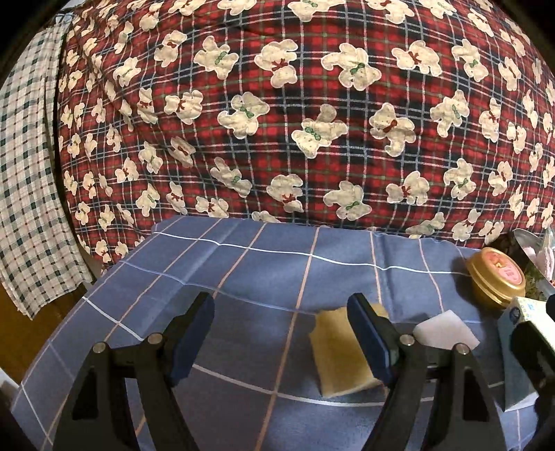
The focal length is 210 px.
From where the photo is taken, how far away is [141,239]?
19.05 inches

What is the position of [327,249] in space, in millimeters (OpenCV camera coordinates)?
(68, 16, 301)

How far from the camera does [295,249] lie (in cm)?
30.3

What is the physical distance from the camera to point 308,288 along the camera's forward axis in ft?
0.78

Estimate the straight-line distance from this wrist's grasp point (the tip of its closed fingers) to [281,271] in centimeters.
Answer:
13.4

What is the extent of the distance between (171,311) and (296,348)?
0.14 metres

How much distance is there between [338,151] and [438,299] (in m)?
0.24

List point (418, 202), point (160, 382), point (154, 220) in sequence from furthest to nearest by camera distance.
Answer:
point (154, 220), point (418, 202), point (160, 382)

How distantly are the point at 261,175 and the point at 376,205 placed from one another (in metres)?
0.19

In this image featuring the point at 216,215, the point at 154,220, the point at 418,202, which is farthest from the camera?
the point at 154,220

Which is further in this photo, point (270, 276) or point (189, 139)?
point (189, 139)

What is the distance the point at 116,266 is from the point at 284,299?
0.868 ft

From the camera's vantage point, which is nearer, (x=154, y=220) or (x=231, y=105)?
(x=231, y=105)

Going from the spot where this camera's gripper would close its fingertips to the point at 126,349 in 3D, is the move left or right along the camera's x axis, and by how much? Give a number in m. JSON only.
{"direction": "left", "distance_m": 0.064}

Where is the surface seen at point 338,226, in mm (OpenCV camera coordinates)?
(99, -22, 352)

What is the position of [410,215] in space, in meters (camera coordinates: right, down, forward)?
(0.216, -0.038, 0.304)

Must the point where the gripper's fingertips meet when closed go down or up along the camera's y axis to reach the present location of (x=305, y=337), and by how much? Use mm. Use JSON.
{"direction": "down", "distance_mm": 56}

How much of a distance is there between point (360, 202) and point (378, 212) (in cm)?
3.5

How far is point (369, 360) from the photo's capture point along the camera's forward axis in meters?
0.08

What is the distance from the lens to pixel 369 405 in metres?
0.12

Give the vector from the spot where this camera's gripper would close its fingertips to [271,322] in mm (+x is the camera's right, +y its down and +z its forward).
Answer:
(-8, 47, 67)

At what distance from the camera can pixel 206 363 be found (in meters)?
0.15

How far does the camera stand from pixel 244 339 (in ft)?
0.59

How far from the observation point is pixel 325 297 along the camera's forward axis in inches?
8.85

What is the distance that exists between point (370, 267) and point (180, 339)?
0.821ft

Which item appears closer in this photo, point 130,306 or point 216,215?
point 130,306

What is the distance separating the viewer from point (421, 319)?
184 mm
